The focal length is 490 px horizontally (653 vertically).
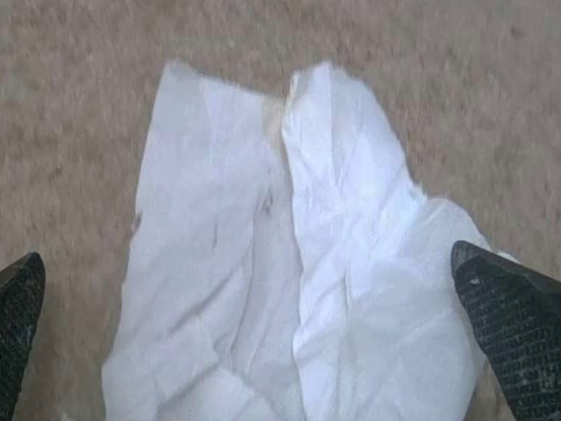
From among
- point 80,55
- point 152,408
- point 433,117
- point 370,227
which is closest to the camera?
point 152,408

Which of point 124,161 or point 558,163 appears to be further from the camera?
point 558,163

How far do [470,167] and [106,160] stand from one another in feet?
0.471

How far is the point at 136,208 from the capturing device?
0.495ft

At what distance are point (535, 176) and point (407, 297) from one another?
0.113m

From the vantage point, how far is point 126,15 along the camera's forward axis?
201 mm

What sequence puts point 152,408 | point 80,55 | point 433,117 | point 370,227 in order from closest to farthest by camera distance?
point 152,408, point 370,227, point 80,55, point 433,117

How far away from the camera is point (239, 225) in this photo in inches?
5.81

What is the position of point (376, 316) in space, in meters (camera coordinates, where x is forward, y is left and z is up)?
(0.135, -0.025, -0.021)

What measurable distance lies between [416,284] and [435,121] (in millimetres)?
97

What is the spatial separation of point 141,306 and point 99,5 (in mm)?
114

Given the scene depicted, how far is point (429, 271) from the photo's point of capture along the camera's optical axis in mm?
143

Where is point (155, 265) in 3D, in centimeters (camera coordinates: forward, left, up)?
(13.8, 3.6, -1.2)

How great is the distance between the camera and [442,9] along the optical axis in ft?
0.909

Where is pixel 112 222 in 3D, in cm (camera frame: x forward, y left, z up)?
(14.8, 5.3, -0.3)

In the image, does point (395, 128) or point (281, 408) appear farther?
point (395, 128)

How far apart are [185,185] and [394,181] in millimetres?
65

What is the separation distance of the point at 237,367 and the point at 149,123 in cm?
8.0

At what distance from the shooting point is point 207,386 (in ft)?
0.395

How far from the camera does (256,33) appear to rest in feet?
0.721

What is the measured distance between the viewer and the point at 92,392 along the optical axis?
4.77 inches

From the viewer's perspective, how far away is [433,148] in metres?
0.213

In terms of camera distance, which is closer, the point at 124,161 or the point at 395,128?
the point at 124,161
